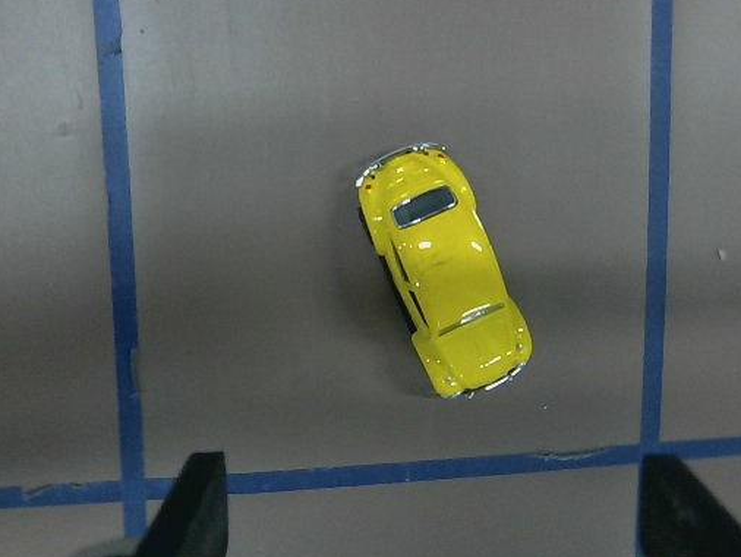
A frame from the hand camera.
From the tips of the fingers, how far is it to the car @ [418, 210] in cm? Number only. Answer: 12.5
